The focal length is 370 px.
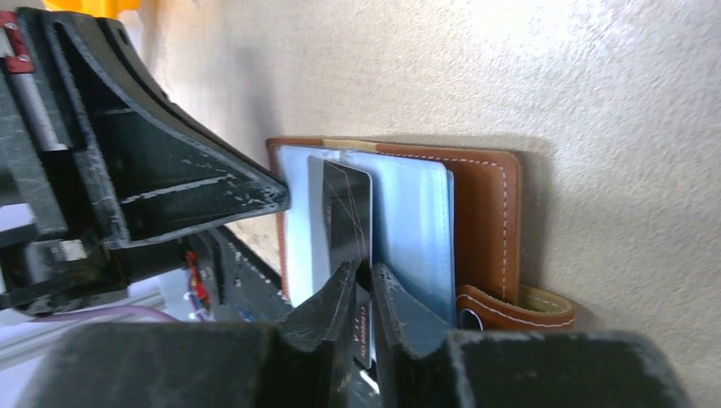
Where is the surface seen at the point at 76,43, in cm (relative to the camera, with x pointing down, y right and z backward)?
(-6.4, -11.3, -14.1)

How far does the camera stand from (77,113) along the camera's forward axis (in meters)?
0.148

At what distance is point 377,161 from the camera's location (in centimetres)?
13.4

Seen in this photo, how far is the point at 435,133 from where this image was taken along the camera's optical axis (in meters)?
0.126

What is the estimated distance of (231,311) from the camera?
35.6cm

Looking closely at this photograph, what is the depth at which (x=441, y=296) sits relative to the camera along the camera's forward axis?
0.395ft

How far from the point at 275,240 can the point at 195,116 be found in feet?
0.478

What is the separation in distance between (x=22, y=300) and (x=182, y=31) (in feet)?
0.822

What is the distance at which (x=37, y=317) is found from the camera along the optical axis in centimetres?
31.3

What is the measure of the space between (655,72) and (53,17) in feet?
0.634

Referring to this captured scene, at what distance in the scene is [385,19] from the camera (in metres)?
0.131

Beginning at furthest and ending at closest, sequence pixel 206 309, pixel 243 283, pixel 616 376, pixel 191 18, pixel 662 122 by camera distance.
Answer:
pixel 206 309 → pixel 243 283 → pixel 191 18 → pixel 662 122 → pixel 616 376

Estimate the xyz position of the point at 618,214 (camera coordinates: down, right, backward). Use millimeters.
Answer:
(1, 62, -90)

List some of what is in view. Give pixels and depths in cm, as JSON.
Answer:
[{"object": "black credit card", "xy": [346, 212], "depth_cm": 15.3}]

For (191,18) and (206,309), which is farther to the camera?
(206,309)

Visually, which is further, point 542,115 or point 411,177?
point 411,177

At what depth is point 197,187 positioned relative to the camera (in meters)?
0.185
